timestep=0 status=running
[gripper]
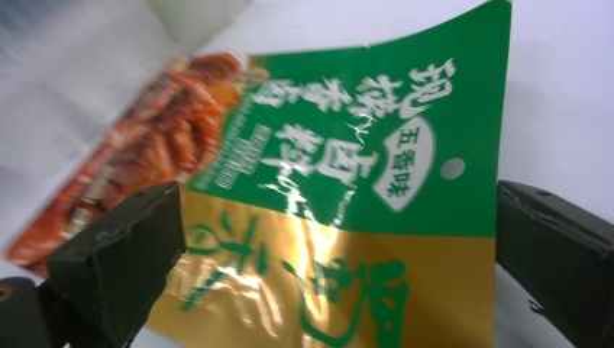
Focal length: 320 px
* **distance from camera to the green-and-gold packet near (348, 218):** 12.4 cm
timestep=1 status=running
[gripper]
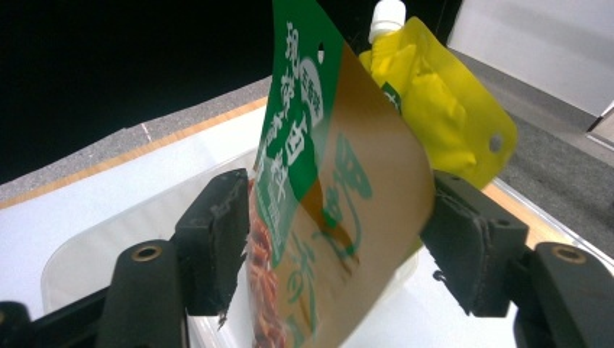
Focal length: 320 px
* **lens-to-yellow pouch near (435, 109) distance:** 13.6 cm
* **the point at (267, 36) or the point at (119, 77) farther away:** the point at (267, 36)
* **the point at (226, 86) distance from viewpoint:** 131.7 cm
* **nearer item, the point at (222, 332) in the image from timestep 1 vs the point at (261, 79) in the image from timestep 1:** the point at (222, 332) in the image from timestep 1
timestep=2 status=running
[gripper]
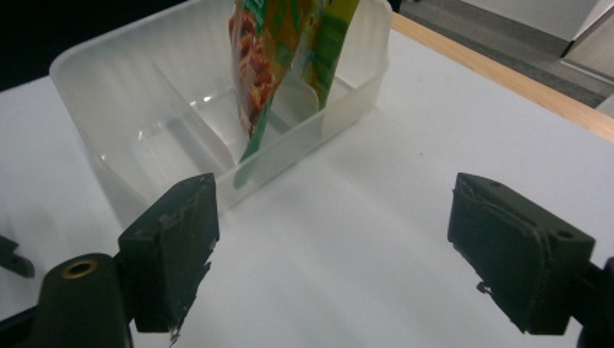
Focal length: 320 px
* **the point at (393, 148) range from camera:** 27.8 cm
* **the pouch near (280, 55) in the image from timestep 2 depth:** 18.5 cm
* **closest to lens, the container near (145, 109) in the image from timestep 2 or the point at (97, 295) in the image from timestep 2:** the point at (97, 295) in the image from timestep 2
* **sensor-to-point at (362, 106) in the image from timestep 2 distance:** 28.4 cm
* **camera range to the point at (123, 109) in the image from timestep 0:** 22.1 cm
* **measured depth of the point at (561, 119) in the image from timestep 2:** 28.8 cm
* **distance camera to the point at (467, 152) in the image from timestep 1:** 11.9 cm
